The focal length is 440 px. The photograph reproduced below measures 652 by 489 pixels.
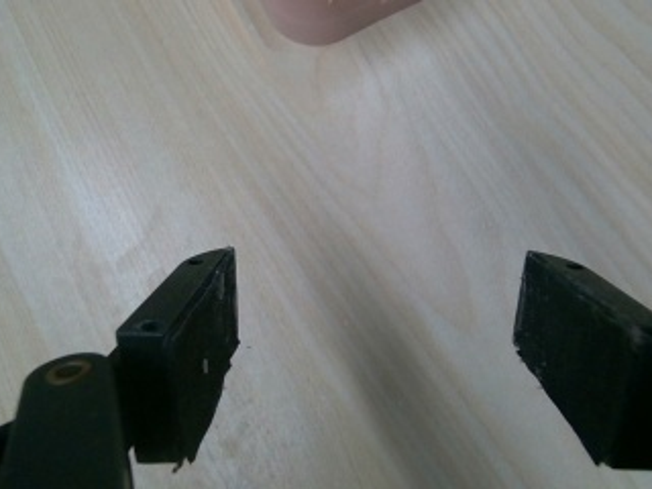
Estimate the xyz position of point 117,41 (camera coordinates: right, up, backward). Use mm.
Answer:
(-82, 80, -175)

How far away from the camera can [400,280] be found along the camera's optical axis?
0.504 ft

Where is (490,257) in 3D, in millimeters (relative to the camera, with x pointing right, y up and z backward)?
(57, -5, -153)

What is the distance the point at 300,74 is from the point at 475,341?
11.6 centimetres

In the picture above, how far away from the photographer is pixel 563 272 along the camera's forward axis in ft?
0.25

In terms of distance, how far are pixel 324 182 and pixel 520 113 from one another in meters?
0.08

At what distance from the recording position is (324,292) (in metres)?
0.15

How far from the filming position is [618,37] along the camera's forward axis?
6.40 inches

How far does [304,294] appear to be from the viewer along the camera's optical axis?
155 mm

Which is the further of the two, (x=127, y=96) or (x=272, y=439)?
(x=127, y=96)

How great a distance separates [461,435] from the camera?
14.5 cm

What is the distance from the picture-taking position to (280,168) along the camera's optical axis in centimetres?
16.3

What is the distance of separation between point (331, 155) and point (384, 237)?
0.04 m

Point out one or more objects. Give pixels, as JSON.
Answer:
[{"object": "dish", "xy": [335, 19]}]

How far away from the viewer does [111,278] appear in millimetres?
160

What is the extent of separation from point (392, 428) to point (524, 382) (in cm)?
4.7
